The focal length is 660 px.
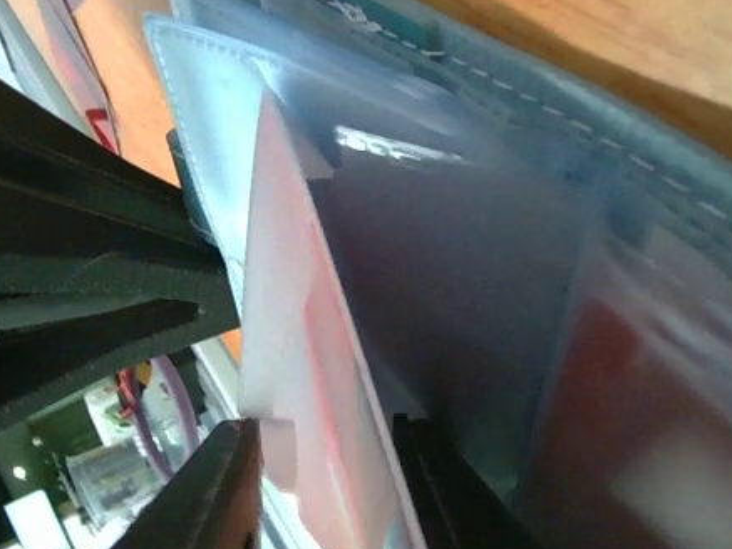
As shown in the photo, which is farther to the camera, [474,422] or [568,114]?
[474,422]

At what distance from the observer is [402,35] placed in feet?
0.222

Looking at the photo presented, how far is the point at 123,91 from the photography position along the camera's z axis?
0.696ft

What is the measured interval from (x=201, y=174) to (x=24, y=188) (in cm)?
3.4

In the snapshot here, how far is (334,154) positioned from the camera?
0.079m

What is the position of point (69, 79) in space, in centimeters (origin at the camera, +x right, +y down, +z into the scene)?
(-14.5, -9.5, 30.5)

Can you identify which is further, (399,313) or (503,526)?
(399,313)

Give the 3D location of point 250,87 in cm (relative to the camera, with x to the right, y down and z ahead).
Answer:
(-1.4, -2.3, 8.0)

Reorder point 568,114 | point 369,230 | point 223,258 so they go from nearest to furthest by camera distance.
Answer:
point 568,114 < point 369,230 < point 223,258

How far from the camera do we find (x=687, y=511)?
6.5 cm

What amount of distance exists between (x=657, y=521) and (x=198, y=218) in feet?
0.296

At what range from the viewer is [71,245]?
0.108 metres

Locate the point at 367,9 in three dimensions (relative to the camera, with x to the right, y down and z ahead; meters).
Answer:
(0.000, -0.029, 0.070)

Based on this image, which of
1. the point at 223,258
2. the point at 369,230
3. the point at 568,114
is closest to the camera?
the point at 568,114

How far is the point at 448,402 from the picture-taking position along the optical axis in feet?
0.302

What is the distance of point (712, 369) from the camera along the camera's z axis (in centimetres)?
5.4

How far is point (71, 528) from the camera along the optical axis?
3.135 m

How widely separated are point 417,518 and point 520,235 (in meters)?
0.034

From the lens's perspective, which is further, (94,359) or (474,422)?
(94,359)

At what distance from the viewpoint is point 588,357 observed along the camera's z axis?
0.218ft

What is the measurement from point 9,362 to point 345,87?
100mm

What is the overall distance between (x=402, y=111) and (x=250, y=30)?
0.023 meters
